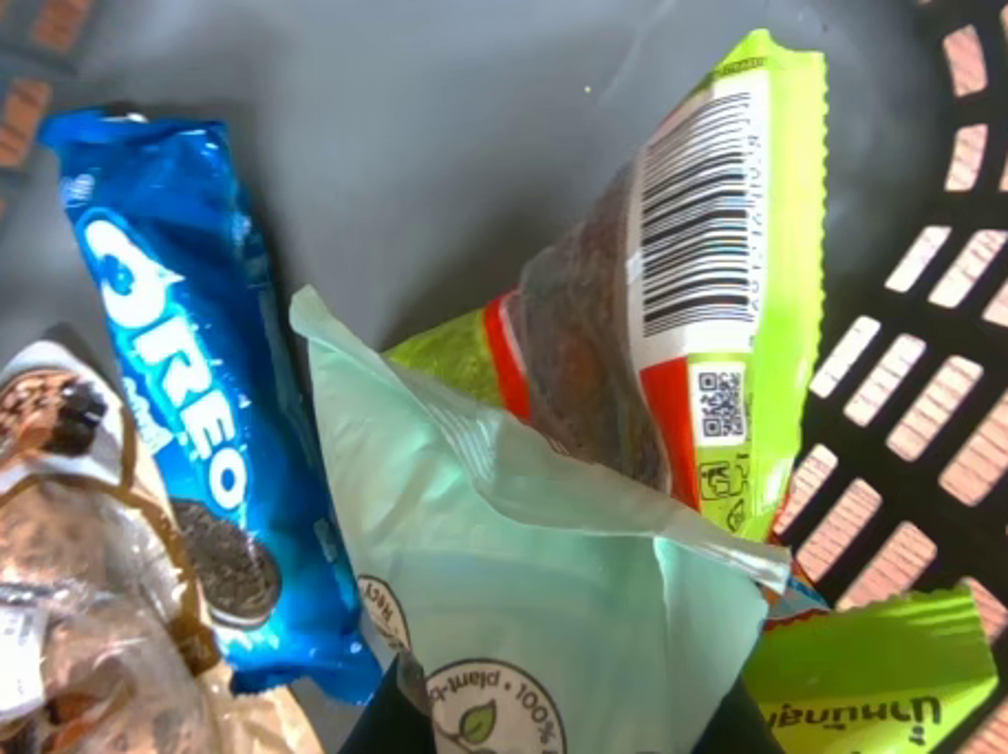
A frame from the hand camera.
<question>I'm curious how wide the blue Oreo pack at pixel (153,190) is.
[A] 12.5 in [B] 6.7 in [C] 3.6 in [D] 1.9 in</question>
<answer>D</answer>
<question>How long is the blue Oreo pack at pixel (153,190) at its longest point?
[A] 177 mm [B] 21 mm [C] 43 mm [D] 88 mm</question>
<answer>A</answer>
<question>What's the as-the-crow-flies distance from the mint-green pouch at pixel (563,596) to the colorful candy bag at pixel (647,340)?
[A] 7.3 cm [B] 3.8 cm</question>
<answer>B</answer>
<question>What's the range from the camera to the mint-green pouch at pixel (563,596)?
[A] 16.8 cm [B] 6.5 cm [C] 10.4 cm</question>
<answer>B</answer>
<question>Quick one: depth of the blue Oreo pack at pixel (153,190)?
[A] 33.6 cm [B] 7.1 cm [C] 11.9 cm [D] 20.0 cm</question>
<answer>D</answer>
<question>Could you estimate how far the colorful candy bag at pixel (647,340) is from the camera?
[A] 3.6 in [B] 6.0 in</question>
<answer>A</answer>
